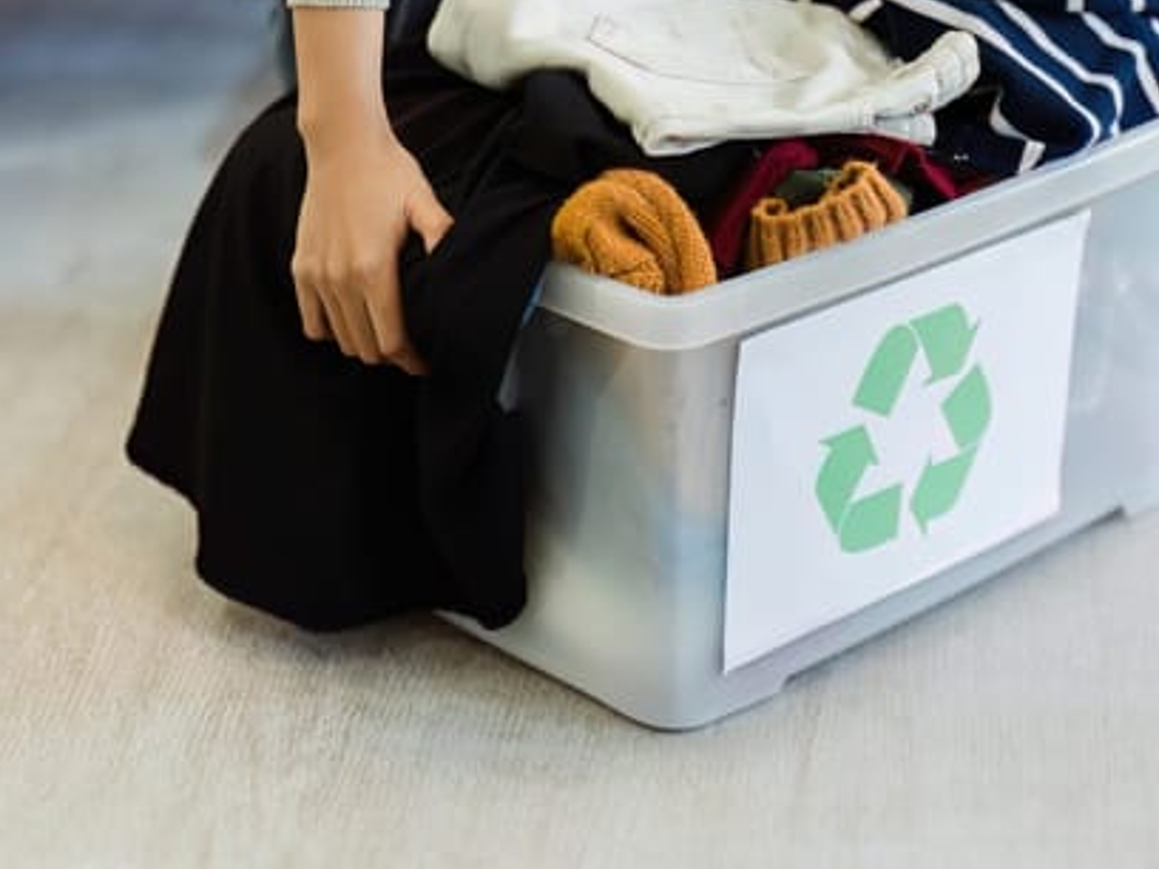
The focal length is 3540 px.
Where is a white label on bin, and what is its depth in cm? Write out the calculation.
Pixel: (899, 435)
Opposite edges: (722, 668), (1086, 220)
Apparent span = √((1086 − 722)² + (668 − 220)²) = 577 px
True span ≈ 34.8 cm
Depth = focal length × true span / apparent span = 3540 × 34.8 / 577 = 213.5 cm
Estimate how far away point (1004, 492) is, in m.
2.223
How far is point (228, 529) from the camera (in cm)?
218.6
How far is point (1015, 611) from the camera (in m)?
2.241
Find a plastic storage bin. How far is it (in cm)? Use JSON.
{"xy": [754, 333], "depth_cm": 201.9}
